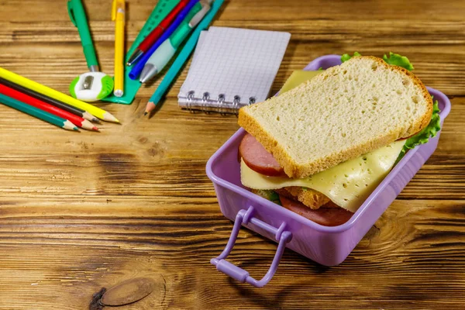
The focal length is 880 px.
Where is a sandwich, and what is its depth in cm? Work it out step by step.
Position in the image: (335, 136)
Edge pixels: (246, 186), (424, 85)
Size in pixels = sqrt((424 - 246)^2 + (186 - 85)^2) = 205 px
True size: about 13.2 cm
Distance from the camera = focal length * true size / size in pixels = 880 * 13.2 / 205 = 56.7 cm
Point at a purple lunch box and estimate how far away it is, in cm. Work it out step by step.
Position in the image: (292, 222)
Edge pixels: (211, 260), (436, 146)
Size in pixels = sqrt((436 - 211)^2 + (260 - 146)^2) = 252 px
True size: about 15.8 cm
Distance from the camera = focal length * true size / size in pixels = 880 * 15.8 / 252 = 55.2 cm
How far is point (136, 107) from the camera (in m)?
0.70
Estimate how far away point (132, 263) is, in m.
0.58
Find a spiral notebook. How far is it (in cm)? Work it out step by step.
Position in the image: (232, 68)
Edge pixels: (179, 102), (289, 33)
Size in pixels = sqrt((289 - 179)^2 + (102 - 33)^2) = 130 px
True size: about 10.5 cm
Distance from the camera = focal length * true size / size in pixels = 880 * 10.5 / 130 = 71.1 cm
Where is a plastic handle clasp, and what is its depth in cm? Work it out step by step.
Position in the image: (232, 241)
Edge pixels: (229, 276), (283, 222)
Size in pixels = sqrt((283 - 229)^2 + (276 - 222)^2) = 76 px
True size: about 4.7 cm
Distance from the camera = focal length * true size / size in pixels = 880 * 4.7 / 76 = 54.4 cm
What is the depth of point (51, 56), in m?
0.76
